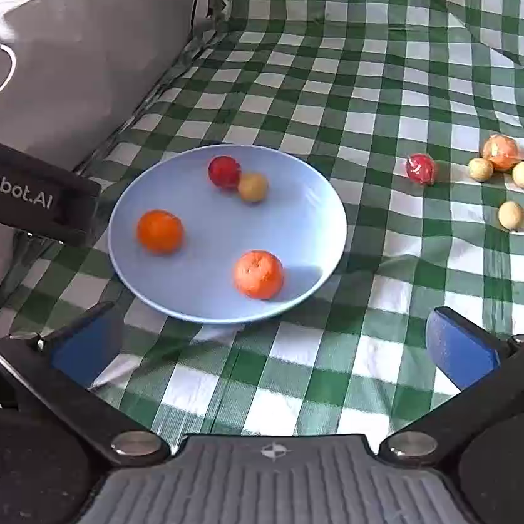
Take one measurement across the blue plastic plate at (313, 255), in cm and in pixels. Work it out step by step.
True span ≈ 19.2 cm
Edge pixels: (107, 235), (347, 235)
Span in pixels = 347 - 107 = 240 px
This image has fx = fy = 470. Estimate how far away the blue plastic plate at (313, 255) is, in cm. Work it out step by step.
Depth = focal length × true span / span in pixels = 470 × 19.2 / 240 = 37.6 cm
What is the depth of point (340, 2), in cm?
63.1
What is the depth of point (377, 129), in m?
0.500
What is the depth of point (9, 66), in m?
0.329
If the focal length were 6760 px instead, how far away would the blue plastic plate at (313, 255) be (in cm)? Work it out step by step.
Depth = focal length × true span / span in pixels = 6760 × 19.2 / 240 = 540.8 cm
